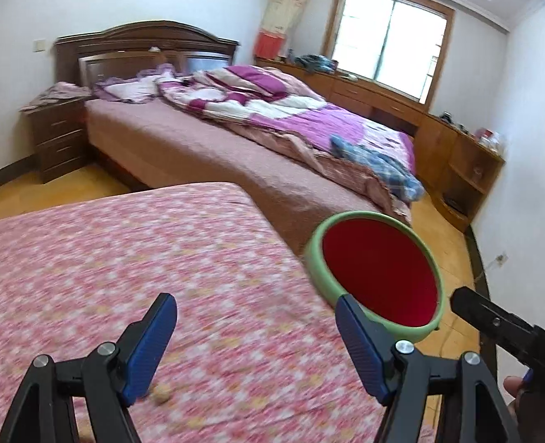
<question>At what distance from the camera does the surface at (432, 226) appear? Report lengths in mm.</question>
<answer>1811 millimeters</answer>
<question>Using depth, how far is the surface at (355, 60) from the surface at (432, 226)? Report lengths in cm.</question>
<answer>243.8 centimeters</answer>
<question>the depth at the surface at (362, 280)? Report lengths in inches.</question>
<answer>19.3 inches</answer>
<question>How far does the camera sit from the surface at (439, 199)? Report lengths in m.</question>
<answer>2.090 meters</answer>
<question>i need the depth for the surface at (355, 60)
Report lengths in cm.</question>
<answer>282.0 centimeters</answer>
